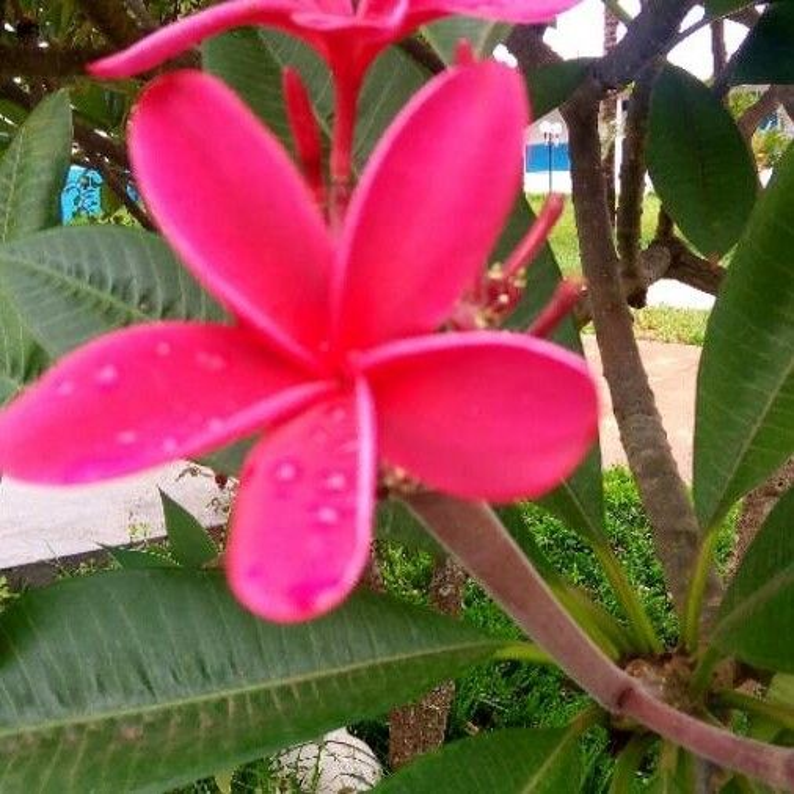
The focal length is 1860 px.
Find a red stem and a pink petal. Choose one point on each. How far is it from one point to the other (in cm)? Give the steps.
Red stem: at (342, 145), depth: about 28.0 cm
Pink petal: at (234, 206), depth: about 26.6 cm
Offset in the image plane: about 1.8 cm
Depth offset = 28.0 - 26.6 = 1.4 cm
Straight-line distance = sqrt(offset in the image plane^2 + depth offset^2) = sqrt(1.8^2 + 1.4^2) = 2.3 cm
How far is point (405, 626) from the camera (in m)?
0.385
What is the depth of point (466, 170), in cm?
26.2
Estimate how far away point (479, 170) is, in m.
0.262
